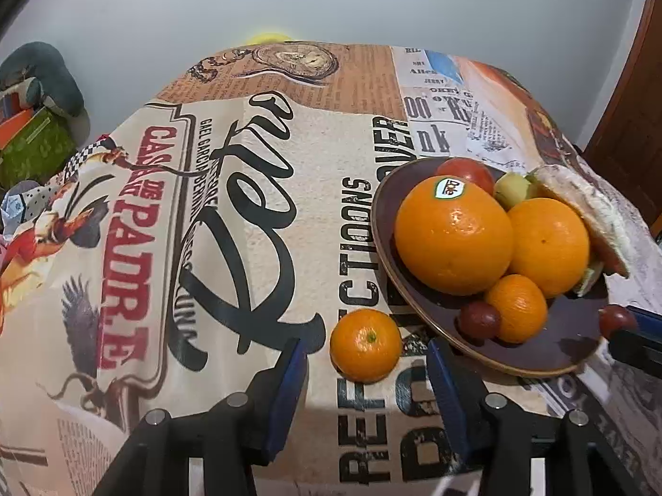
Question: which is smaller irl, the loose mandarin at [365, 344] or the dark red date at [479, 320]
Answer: The dark red date.

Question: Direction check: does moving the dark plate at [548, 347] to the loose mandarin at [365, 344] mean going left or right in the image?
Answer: Left.

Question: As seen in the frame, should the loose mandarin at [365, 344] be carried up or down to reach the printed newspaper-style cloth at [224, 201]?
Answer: Up.

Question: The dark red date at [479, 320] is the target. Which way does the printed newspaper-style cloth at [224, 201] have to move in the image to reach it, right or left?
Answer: Right.

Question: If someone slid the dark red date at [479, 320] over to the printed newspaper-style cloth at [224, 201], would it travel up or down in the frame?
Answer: Up.

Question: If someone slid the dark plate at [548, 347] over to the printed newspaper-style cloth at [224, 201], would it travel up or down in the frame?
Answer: Up.

